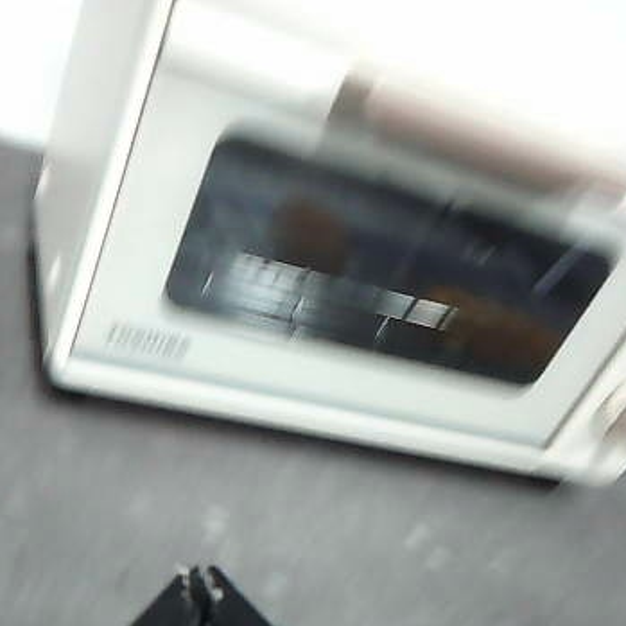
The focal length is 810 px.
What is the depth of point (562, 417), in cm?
46.9
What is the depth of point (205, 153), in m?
0.337
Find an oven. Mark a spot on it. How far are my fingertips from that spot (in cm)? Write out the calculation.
Where the fingertips would meet: pixel (206, 625), depth ≈ 12.3 cm
Oven: pixel (384, 269), depth ≈ 38.8 cm
Forward = object depth − fingertip depth = 38.8 − 12.3 = 26.5 cm
Right of the fingertips ≈ 8.7 cm
Down from the fingertips ≈ -10.6 cm
Distance = √(forward² + right² + down²) = √(26.5² + 8.7² + (-10.6)²) = 29.8 cm
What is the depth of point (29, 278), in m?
0.523
